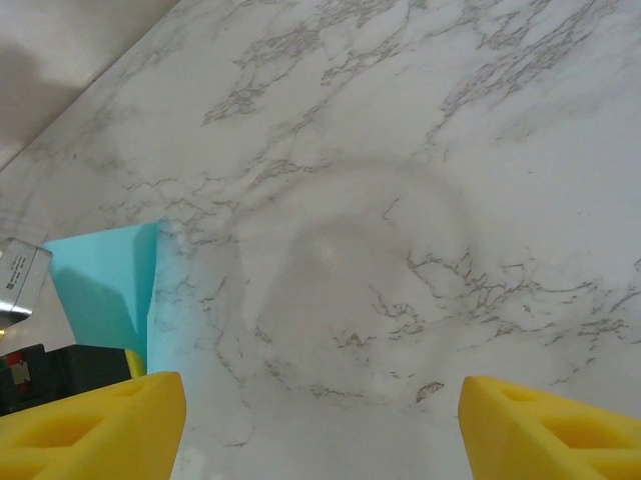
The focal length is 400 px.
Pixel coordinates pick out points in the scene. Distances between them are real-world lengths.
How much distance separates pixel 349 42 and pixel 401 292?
0.536 ft

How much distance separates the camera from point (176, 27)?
0.38 meters

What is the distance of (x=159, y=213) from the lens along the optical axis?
12.75 inches

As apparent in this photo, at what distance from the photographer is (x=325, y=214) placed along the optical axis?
0.745ft

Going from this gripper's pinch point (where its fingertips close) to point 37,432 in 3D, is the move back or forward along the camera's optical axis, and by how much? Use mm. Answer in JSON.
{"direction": "back", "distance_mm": 25}

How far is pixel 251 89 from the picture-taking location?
29.3 cm

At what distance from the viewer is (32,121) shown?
0.52 meters

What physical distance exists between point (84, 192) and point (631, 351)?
462 mm

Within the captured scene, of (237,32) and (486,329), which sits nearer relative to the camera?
(486,329)

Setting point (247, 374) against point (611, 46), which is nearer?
point (611, 46)

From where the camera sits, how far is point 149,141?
0.36m

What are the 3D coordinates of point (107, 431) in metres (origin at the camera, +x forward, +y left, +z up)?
(0.065, 0.036, -0.031)

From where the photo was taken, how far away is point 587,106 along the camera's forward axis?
16.3 cm

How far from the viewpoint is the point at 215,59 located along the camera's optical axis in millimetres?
330

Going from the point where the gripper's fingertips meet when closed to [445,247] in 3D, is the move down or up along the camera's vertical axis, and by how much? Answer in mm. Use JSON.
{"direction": "up", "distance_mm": 34}

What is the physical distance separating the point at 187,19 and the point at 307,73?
19.1cm

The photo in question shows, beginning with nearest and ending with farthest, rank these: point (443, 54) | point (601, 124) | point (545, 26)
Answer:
point (601, 124) → point (545, 26) → point (443, 54)

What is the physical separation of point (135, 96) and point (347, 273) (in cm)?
32.2

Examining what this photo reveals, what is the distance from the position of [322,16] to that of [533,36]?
14.3 centimetres

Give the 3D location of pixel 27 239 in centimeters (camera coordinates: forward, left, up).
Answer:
(47.3, 35.5, 0.5)

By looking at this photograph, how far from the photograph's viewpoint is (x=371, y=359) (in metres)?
0.19

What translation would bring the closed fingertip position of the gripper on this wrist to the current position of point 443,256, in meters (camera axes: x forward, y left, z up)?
(0.090, -0.056, 0.030)

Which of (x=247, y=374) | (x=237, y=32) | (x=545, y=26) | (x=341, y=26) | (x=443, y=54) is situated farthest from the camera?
(x=237, y=32)

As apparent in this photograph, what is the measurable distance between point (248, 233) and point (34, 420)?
0.19 metres

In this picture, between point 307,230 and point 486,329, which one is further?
point 307,230

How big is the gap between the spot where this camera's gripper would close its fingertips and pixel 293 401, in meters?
0.13

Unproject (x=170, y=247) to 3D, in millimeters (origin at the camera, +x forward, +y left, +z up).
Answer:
(304, 116, -3)
